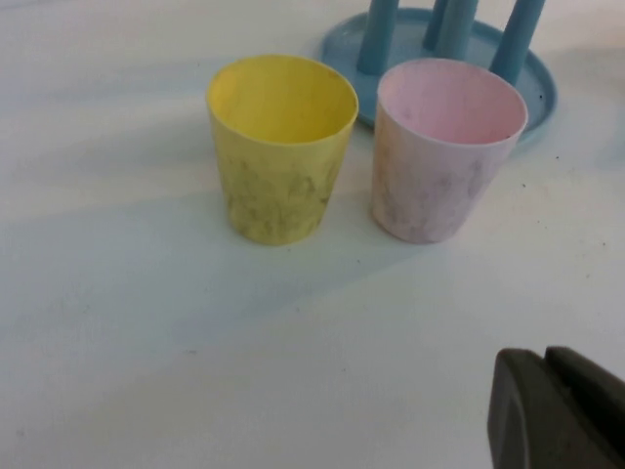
(1) Report the depth value at the yellow cup at (x=283, y=111).
1: 170 mm
2: 337 mm
Solution: 2
(2) Report the depth value at the pale pink cup at (x=450, y=119).
1: 70 mm
2: 32 mm
3: 155 mm
4: 341 mm
Solution: 4
(3) Does the width of the pale pink cup at (x=450, y=119) exceed 44 mm?
1: Yes
2: No
Solution: 1
(4) Tell me how wide the yellow cup at (x=283, y=111) is.
1: 9 mm
2: 34 mm
3: 17 mm
4: 67 mm
Solution: 4
(5) What is the maximum extent of the pale pink cup at (x=450, y=119)?
1: 61 mm
2: 259 mm
3: 160 mm
4: 99 mm
Solution: 4
(6) In the real world, how long is the yellow cup at (x=283, y=111)?
1: 59 mm
2: 35 mm
3: 21 mm
4: 100 mm
Solution: 4
